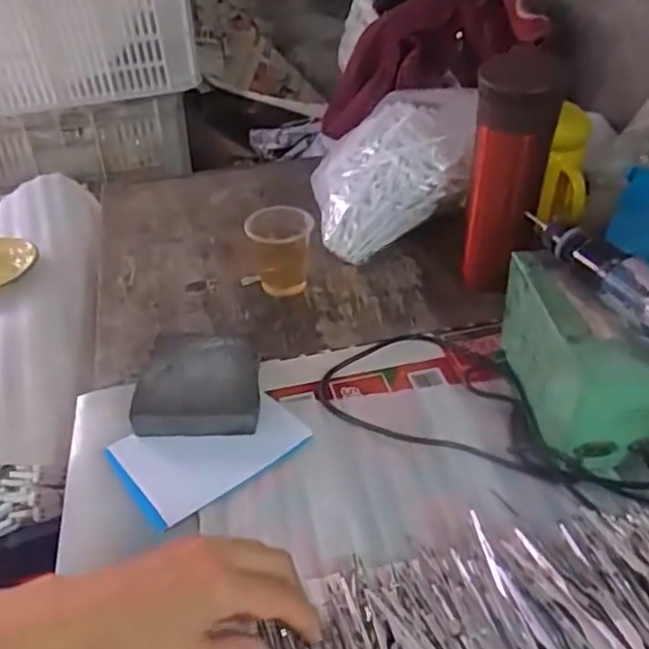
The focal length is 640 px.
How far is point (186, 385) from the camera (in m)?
0.522
